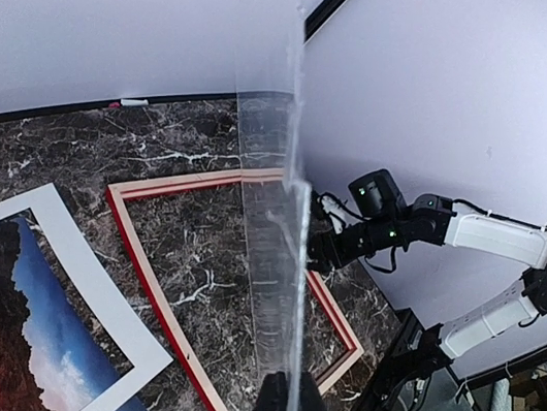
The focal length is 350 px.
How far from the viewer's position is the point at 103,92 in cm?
58.7

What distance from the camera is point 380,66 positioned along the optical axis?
75.5cm

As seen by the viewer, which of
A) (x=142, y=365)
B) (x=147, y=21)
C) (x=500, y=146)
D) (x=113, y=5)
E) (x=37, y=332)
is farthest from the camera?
(x=500, y=146)

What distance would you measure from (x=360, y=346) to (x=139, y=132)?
1.909ft

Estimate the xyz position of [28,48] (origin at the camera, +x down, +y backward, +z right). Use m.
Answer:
(-0.223, -0.390, -0.354)

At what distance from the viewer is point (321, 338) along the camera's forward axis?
0.614m

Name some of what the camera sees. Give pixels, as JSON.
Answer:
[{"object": "pane", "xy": [269, 290]}]

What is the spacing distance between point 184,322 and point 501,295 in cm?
52.1

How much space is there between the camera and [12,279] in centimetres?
34.0

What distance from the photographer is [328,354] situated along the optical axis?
0.601 metres

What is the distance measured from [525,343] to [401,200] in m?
0.565

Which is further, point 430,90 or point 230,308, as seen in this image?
point 430,90

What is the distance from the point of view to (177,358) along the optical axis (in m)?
0.434

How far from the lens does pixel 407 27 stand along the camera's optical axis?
0.692 metres

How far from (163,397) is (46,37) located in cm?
51.8

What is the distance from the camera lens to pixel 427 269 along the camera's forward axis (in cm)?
81.2

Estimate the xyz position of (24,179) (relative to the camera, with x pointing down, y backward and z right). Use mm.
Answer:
(-35, -417, -354)

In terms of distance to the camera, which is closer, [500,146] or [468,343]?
[468,343]
